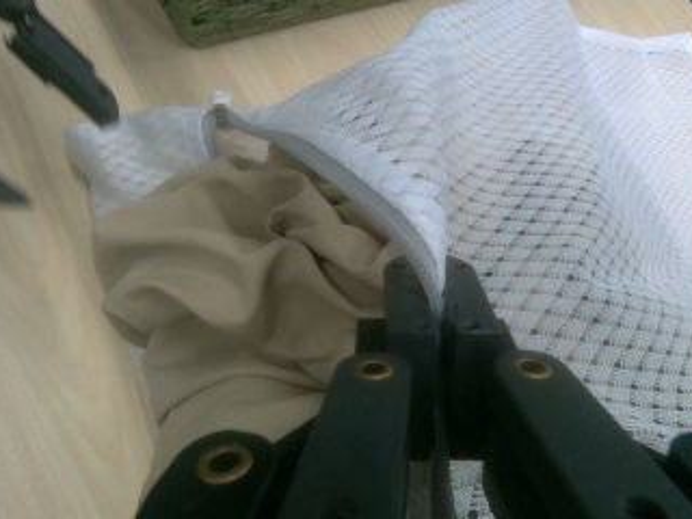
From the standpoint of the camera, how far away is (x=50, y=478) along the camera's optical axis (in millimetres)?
195

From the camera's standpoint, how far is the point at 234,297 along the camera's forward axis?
16.6 cm

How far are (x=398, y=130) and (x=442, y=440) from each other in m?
0.073

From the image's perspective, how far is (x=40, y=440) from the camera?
0.199m

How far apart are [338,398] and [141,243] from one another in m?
0.137

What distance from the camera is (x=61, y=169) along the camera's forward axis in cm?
24.5

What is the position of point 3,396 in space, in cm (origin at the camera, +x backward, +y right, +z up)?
(-20.3, -14.1, -5.7)

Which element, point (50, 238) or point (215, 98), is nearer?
point (50, 238)

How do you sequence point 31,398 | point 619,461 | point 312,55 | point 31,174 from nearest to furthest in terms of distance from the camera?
point 619,461 → point 31,398 → point 31,174 → point 312,55

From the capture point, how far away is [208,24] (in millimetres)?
272

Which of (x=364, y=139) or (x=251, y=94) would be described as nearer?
(x=364, y=139)

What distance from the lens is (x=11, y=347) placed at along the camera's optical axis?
211mm

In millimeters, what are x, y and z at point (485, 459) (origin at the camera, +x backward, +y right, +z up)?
(-75, 23, -33)

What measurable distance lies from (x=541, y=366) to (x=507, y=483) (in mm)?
18

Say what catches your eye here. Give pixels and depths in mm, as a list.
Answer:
- garment (223, 282): 168 mm

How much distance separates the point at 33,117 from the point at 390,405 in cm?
27.1

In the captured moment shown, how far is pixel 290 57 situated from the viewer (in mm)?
294

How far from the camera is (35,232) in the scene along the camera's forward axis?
0.760ft
